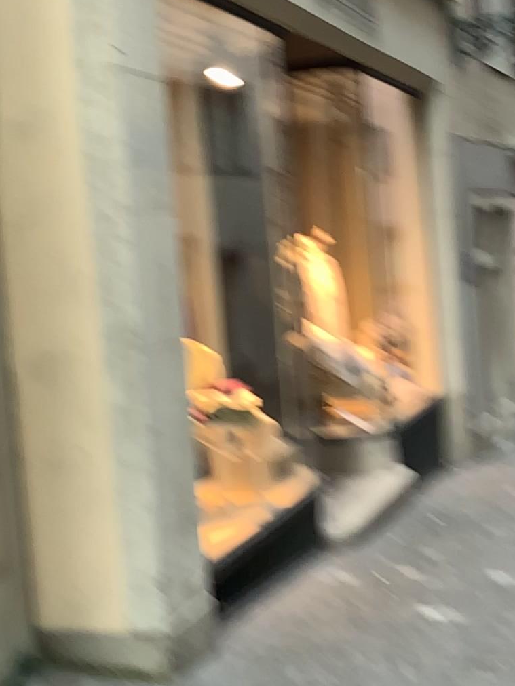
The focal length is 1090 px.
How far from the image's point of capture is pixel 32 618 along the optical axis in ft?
14.1

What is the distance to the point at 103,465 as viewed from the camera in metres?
4.12

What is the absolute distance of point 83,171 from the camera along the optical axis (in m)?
4.00

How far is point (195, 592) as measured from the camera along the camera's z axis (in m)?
4.30

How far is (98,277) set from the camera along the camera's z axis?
13.2ft

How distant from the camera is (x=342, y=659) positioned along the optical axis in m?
4.38

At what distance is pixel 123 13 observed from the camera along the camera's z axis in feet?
13.1

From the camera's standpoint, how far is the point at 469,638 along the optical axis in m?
4.58
